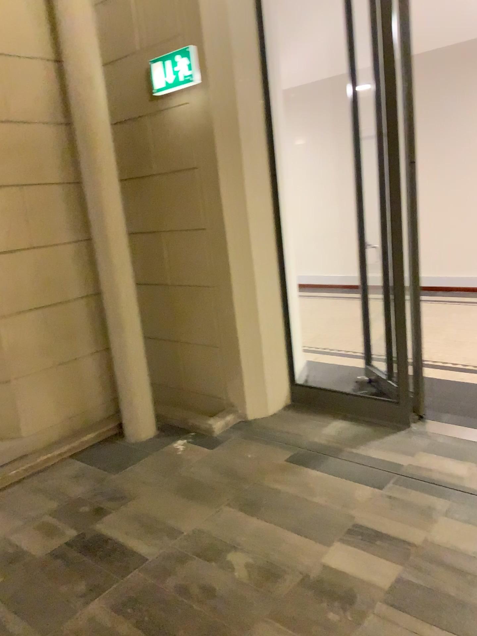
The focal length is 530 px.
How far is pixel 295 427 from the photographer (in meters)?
3.40

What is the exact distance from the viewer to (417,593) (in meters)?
1.92

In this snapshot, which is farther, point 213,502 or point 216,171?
point 216,171

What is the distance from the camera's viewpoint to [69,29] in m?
2.99

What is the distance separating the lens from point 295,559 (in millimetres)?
2174

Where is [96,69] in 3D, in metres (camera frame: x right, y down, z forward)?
(-0.80, -1.37, 3.01)

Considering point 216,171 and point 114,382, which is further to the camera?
point 114,382

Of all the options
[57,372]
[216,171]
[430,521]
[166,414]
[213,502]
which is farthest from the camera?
[166,414]

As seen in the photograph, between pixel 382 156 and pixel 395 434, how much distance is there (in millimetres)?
1625

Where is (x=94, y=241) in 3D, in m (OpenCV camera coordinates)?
(-0.89, -0.44, 3.31)

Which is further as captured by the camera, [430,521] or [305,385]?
[305,385]

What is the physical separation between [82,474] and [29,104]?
2306 millimetres

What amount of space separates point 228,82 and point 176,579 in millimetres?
2692

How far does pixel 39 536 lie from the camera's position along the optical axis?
2.52 meters

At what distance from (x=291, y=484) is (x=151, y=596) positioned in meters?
0.94

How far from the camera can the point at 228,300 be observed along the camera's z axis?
11.3ft

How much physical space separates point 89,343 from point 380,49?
263 cm

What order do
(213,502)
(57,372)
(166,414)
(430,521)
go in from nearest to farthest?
1. (430,521)
2. (213,502)
3. (57,372)
4. (166,414)

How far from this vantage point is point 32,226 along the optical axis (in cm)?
341

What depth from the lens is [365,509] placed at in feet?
8.05

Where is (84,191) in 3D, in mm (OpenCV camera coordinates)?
(-982, -769, 3398)

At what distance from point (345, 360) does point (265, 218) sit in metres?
1.76

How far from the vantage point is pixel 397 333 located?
10.5 feet
